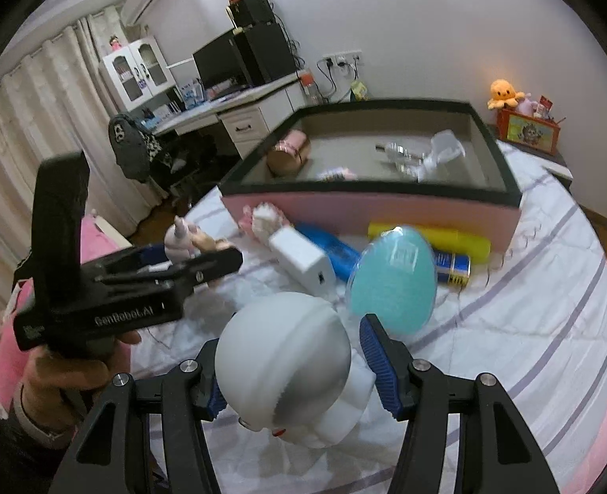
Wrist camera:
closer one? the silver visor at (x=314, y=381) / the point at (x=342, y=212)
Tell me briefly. The silver visor at (x=314, y=381).
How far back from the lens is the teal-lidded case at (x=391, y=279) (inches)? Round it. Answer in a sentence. That's 5 inches.
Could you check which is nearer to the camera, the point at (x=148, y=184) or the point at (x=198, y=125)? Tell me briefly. Closer: the point at (x=198, y=125)
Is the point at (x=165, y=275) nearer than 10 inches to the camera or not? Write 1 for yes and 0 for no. 1
